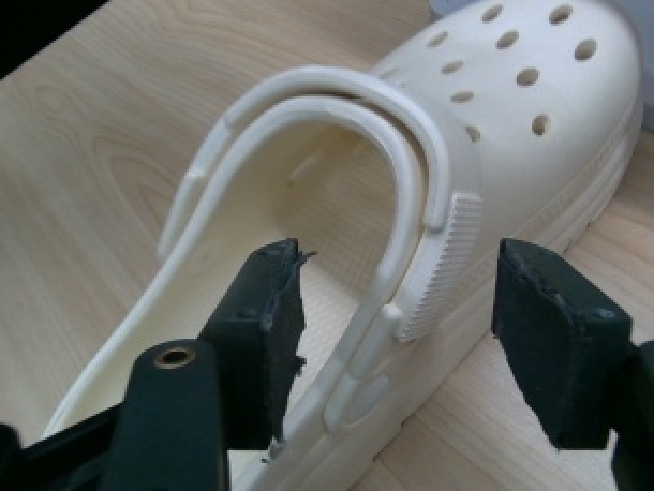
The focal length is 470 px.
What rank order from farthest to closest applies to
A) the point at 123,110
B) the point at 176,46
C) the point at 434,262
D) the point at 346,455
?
the point at 176,46
the point at 123,110
the point at 346,455
the point at 434,262

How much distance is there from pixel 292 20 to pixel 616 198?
0.23 metres

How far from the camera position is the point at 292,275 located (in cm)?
8.8

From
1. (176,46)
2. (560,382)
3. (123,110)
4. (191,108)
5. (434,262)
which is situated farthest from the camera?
(176,46)

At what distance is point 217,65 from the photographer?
0.31m

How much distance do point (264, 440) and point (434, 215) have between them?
0.05 metres

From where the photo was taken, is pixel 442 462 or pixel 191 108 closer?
pixel 442 462

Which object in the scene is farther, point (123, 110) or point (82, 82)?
point (82, 82)

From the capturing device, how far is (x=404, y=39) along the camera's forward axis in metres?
0.27

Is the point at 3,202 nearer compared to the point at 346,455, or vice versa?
the point at 346,455

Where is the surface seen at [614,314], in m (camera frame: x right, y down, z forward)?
(0.043, 0.010, 0.067)

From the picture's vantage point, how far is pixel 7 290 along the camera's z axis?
0.869ft

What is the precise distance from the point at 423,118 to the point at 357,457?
0.361ft

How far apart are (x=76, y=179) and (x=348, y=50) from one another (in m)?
0.18

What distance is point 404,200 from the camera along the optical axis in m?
0.10

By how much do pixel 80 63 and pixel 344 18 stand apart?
0.683ft

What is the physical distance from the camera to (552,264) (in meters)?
0.09

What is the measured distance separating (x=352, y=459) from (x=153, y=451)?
108mm

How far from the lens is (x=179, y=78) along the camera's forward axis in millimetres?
318

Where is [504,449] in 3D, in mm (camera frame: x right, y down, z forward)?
(60, 69, 152)

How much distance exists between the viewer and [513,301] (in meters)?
0.09

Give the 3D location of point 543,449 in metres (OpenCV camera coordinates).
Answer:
(0.072, 0.068, 0.149)

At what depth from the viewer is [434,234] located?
10.1cm
